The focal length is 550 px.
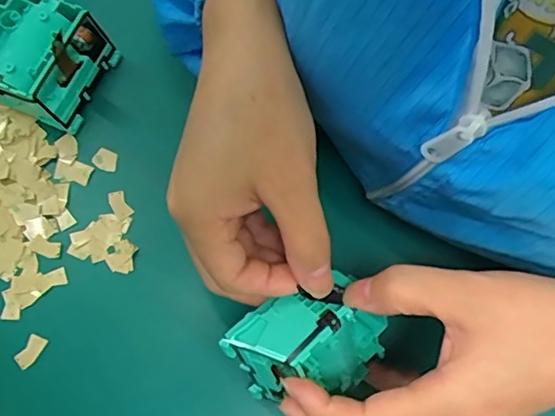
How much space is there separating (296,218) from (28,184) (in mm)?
201

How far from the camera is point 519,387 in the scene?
0.237 metres

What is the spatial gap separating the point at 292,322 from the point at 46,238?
0.177m

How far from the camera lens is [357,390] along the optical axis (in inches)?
12.45

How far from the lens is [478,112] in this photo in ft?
0.678

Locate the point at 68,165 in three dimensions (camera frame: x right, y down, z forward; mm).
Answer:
(-141, -29, 365)

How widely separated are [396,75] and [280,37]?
0.199 feet

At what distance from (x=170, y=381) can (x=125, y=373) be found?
1.12 inches

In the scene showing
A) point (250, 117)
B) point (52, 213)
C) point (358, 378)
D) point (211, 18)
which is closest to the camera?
point (250, 117)

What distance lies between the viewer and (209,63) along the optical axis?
0.854ft

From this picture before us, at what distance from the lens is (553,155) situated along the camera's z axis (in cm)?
22.0

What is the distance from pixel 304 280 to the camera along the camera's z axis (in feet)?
0.865

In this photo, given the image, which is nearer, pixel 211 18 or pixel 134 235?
pixel 211 18

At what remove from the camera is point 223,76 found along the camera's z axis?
0.249m

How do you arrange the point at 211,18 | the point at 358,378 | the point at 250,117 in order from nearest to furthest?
1. the point at 250,117
2. the point at 211,18
3. the point at 358,378

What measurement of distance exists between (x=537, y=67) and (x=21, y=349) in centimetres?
30.8

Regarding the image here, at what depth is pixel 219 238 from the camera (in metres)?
0.250

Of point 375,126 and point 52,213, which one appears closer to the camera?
point 375,126

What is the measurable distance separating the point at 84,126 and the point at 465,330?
272mm

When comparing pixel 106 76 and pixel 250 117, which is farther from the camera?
pixel 106 76

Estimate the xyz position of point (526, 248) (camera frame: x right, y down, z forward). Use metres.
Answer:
(0.114, 0.019, 0.261)

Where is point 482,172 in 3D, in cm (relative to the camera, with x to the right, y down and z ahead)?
(8.4, -1.5, 23.5)

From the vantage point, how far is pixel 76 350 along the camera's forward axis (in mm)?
329
